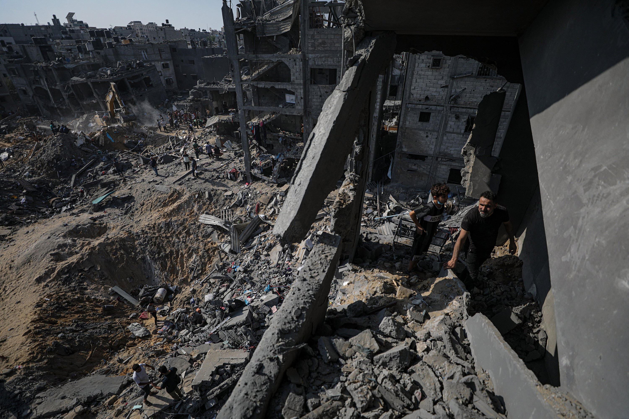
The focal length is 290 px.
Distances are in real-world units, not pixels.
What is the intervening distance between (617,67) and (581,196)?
33.5 inches

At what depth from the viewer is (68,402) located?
632 centimetres

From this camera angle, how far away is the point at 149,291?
420 inches

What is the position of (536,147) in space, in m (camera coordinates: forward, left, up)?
(2.58, -1.97, 0.55)

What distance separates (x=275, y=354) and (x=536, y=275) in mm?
3896

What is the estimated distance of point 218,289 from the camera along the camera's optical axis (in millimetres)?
9555

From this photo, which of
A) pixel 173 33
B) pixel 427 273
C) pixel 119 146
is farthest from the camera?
pixel 173 33

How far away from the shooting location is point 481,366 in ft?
9.67

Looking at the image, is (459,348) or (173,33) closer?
(459,348)

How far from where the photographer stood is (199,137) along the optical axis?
21.9 m

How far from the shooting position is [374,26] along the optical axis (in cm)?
460

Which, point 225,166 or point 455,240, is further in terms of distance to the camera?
point 225,166

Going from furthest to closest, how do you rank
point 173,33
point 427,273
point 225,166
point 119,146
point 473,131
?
point 173,33
point 119,146
point 225,166
point 473,131
point 427,273

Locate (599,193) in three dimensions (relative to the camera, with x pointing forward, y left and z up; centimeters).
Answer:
(187, -183, 10)

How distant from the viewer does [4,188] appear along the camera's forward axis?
51.8 ft

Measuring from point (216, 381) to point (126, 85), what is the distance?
107 ft

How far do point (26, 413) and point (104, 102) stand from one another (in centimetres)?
3011

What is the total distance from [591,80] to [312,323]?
3.41 metres

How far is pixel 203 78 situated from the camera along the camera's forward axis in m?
37.4

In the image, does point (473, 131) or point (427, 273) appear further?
point (473, 131)

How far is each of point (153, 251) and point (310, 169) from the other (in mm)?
11136

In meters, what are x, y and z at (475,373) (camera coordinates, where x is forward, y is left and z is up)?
(2.92, -1.62, -1.64)

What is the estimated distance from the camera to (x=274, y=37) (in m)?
17.2
